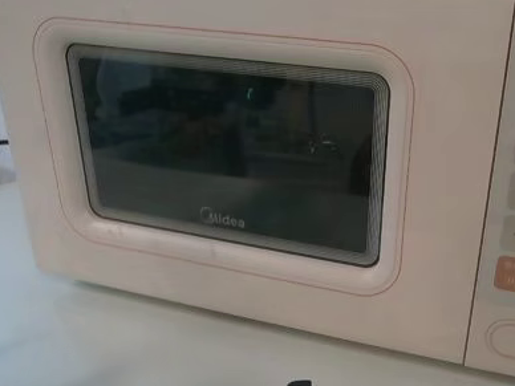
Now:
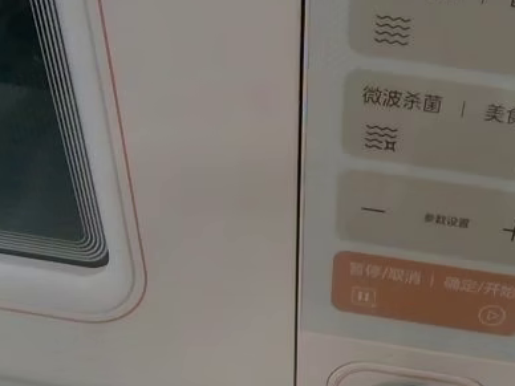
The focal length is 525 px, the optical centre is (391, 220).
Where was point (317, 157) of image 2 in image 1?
[495, 209]
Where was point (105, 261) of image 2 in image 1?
[375, 263]
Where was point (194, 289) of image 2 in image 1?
[423, 277]
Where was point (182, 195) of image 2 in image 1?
[427, 227]
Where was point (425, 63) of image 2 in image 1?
out of view
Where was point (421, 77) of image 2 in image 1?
out of view
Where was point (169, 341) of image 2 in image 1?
[402, 308]
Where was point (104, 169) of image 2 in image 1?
[392, 214]
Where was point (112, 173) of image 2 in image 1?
[395, 216]
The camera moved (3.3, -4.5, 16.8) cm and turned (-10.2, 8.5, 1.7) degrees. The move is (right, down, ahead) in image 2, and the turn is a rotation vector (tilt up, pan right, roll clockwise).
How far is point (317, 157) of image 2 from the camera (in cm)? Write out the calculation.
Match in image 1: (495, 209)
Lens distortion: small
Without the rotation = (495, 209) rotated by (10.2, -8.5, -1.7) degrees = (415, 113)
Shift in x = 415 − 317 = 98 px
Pixels from centre = 415 − 391 = 24 px
Depth = (focal length × move right − pixels from centre × move ahead) / shift = (525 × 3.3 − 24 × 16.8) / 98 = (1732.5 − 403.2) / 98 = 1329.3 / 98 = 13.6 cm
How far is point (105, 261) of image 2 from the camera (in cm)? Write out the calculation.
Match in image 1: (375, 263)
Lens distortion: small
Without the rotation = (375, 263) rotated by (10.2, -8.5, -1.7) degrees = (296, 171)
Shift in x = 296 − 105 = 191 px
Pixels from centre = 296 − 391 = -95 px
Depth = (focal length × move right − pixels from centre × move ahead) / shift = (525 × 3.3 − (-95) × 16.8) / 191 = (1732.5 − (-1596)) / 191 = 3328.5 / 191 = 17.4 cm
